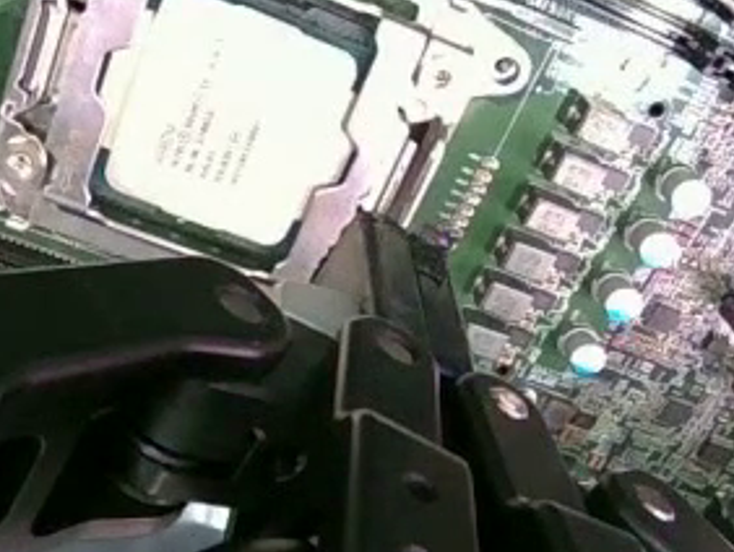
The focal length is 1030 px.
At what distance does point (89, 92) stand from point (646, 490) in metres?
0.128

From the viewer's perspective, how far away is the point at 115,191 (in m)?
0.208

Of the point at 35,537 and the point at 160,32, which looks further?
the point at 160,32

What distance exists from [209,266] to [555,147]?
0.114 metres

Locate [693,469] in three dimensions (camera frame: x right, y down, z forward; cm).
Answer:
(8.0, 4.8, 25.4)

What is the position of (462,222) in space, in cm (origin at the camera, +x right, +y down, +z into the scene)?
(2.0, -1.1, 22.0)

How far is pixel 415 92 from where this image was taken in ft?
0.662

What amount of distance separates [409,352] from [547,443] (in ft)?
0.064

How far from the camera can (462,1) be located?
0.198 m

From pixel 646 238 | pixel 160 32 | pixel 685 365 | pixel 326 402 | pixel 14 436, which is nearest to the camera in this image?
pixel 14 436

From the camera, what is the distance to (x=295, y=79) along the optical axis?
0.642 feet

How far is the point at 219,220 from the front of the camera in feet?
0.681

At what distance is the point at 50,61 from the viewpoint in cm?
19.3

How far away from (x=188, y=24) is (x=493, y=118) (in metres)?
0.063

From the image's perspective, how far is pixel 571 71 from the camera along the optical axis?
0.207 m

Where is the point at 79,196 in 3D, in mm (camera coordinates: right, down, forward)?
(-58, -16, 204)

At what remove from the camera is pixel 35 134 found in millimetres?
200

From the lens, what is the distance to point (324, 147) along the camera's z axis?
20.3 cm

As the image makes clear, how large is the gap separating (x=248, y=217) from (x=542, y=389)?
81 millimetres

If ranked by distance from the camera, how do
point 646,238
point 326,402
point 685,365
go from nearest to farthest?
point 326,402 < point 646,238 < point 685,365

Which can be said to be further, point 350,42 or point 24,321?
point 350,42

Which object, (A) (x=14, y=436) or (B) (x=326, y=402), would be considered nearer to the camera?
(A) (x=14, y=436)

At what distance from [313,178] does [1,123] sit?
0.203 ft
